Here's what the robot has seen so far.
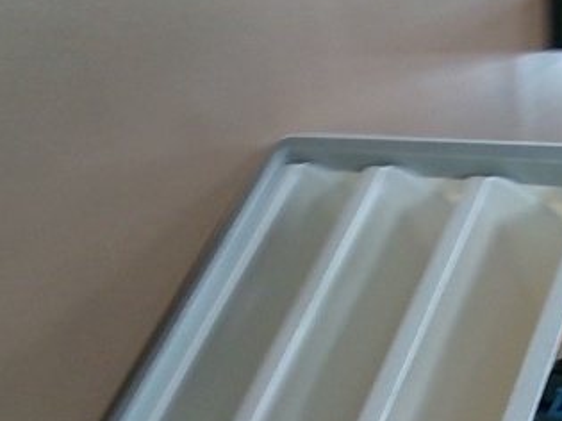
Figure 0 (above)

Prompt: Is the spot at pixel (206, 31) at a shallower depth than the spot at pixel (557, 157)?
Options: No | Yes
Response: No

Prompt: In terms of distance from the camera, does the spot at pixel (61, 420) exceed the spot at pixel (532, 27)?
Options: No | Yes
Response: No

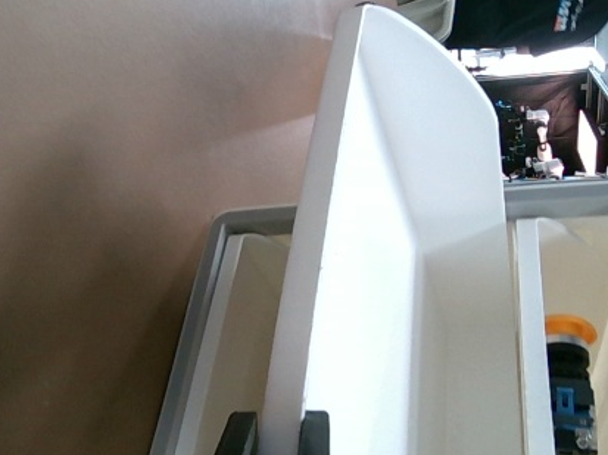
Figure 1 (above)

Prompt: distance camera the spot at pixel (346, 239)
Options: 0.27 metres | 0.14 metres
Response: 0.27 metres

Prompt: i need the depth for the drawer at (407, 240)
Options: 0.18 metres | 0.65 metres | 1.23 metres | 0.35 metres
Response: 0.35 metres

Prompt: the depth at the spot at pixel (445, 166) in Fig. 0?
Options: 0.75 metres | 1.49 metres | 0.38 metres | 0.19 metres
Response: 0.38 metres

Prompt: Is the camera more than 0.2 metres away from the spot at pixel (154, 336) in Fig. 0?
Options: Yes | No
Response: Yes

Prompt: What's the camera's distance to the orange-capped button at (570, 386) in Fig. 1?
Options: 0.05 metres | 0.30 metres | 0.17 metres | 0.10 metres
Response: 0.30 metres

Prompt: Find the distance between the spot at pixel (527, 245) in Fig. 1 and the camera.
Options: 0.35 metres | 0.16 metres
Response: 0.35 metres

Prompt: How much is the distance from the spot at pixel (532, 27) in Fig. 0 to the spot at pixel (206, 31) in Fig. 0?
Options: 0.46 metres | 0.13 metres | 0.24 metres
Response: 0.46 metres

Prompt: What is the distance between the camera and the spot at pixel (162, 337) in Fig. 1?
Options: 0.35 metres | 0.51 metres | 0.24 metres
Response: 0.35 metres

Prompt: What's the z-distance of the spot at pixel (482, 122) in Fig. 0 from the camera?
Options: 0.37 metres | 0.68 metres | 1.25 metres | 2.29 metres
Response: 0.68 metres

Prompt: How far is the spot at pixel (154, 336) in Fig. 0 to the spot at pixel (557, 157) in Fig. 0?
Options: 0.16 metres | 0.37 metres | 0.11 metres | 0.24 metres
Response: 0.24 metres

